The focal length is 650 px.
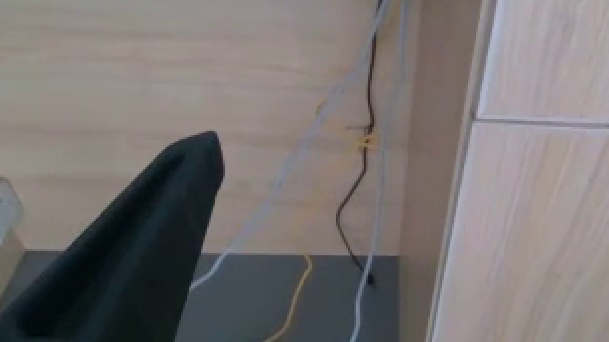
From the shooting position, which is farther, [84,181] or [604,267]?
[84,181]

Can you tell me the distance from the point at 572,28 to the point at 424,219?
343mm

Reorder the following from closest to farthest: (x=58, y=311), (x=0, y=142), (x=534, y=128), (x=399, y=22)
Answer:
(x=58, y=311)
(x=534, y=128)
(x=399, y=22)
(x=0, y=142)

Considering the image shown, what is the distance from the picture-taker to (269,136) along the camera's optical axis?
1139mm

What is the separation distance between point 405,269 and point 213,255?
458 mm

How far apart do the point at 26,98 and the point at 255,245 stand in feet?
1.540

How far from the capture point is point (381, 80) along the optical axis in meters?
1.022

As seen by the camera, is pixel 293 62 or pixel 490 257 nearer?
pixel 490 257

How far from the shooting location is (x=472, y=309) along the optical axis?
605mm

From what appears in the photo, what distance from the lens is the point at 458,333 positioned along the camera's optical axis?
0.637 m

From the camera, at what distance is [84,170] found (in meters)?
1.253

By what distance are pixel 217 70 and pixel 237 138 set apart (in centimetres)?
13.7

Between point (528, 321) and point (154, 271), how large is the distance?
1.880 feet

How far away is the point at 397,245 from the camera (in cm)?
129.9

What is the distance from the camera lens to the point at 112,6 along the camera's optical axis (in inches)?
39.39

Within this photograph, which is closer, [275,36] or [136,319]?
[136,319]

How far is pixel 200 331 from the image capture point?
127.0cm

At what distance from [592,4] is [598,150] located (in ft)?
0.395

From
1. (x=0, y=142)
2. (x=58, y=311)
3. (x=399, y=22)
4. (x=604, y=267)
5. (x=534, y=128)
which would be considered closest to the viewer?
(x=58, y=311)

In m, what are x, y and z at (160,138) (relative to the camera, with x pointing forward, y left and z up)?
(1.172, 0.228, 0.052)

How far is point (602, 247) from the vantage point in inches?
20.64

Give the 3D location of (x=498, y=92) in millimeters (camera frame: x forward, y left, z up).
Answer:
(421, -125, 50)

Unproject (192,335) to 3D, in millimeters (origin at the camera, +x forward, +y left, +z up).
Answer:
(1266, 194, -296)
